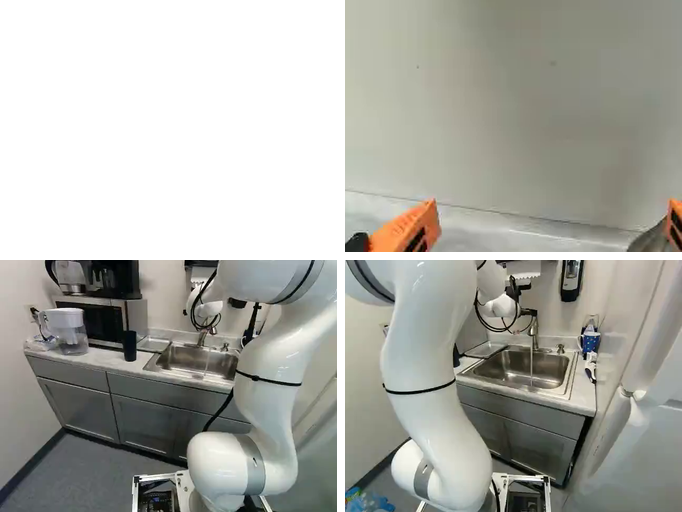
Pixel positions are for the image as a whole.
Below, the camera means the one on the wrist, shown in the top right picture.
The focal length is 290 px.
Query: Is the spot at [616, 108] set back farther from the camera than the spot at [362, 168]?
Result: no
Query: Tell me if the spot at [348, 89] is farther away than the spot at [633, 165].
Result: yes
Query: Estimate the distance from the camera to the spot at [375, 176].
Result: It's 15.5 in away.
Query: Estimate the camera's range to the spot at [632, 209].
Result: Roughly 12.1 in.
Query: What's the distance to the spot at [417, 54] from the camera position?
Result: 11.2 in or so.
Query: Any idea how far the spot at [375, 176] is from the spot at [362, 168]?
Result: About 0.7 in apart.
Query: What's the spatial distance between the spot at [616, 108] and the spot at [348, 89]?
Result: Around 10.9 in, point to point.
